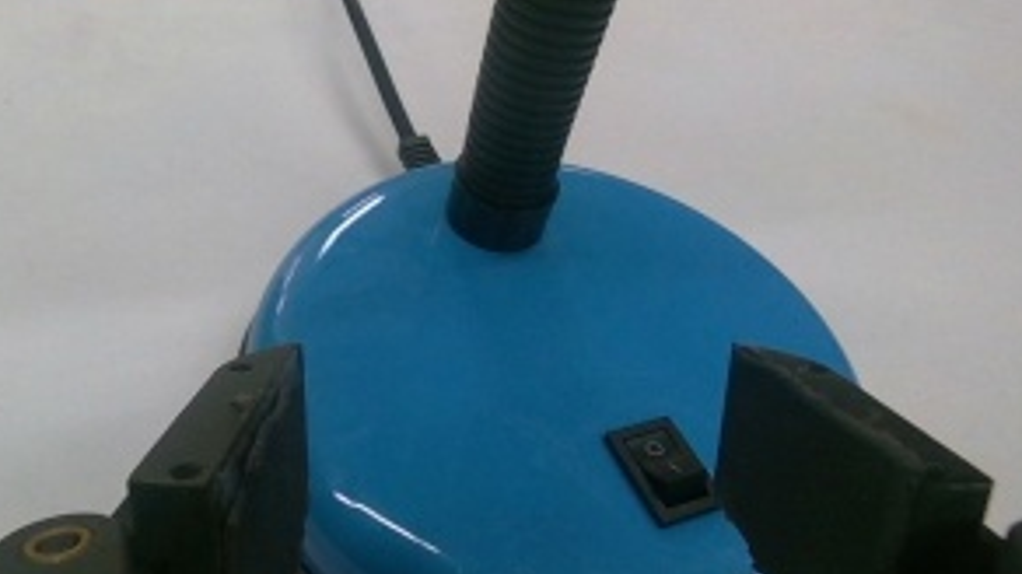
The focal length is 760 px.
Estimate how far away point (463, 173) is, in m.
0.169
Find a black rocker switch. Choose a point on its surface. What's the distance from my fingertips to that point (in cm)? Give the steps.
Where the fingertips would meet: at (505, 402), depth ≈ 11.2 cm
Black rocker switch: at (666, 470), depth ≈ 13.9 cm
Forward = object depth - fingertip depth = 13.9 - 11.2 = 2.7 cm
Right of the fingertips ≈ 3.2 cm
Down from the fingertips ≈ 1.3 cm
Straight-line distance = √(forward² + right² + down²) = √(2.7² + 3.2² + 1.3²) = 4.4 cm
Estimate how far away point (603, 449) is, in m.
0.145
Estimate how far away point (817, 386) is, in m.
0.087
